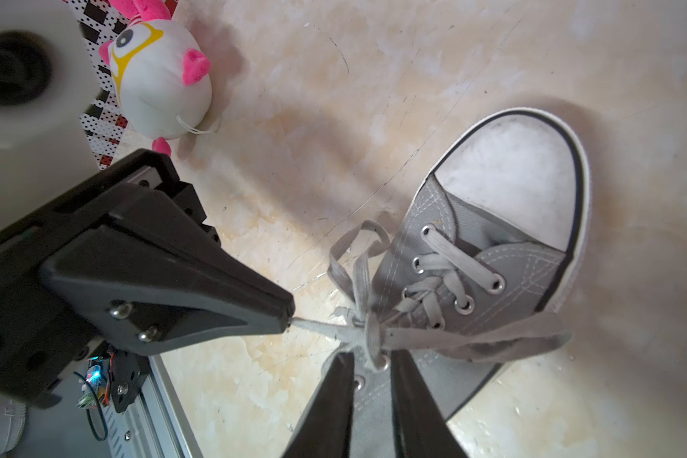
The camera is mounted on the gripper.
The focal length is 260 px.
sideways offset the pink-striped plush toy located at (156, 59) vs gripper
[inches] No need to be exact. left by 9 in
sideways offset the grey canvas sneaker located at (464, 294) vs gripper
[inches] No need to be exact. right by 2 in
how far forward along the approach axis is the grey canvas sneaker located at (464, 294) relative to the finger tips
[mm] 35 mm
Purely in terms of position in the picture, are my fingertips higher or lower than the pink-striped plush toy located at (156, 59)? lower
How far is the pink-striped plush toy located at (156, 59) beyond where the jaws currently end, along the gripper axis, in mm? 245 mm
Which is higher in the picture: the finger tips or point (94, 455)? the finger tips
